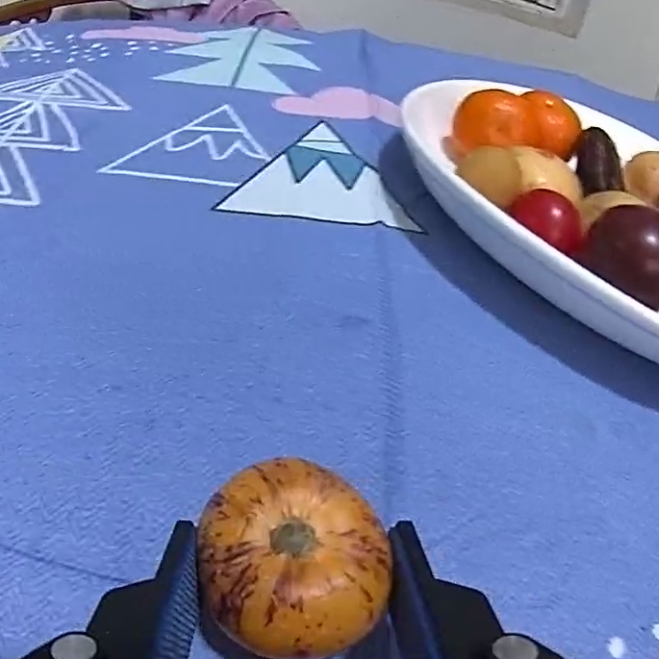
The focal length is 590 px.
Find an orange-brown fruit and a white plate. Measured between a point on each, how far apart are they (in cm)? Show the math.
Orange-brown fruit: pixel (292, 551), depth ≈ 10.2 cm
White plate: pixel (570, 287), depth ≈ 18.2 cm
Difference across the image ≈ 11.4 cm
Depth difference = 18.2 - 10.2 = 8.0 cm
Distance = √(difference across the image² + depth difference²) = √(11.4² + 8.0²) = 13.9 cm
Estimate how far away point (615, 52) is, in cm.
110.4
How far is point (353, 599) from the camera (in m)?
0.101
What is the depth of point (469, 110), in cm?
26.2
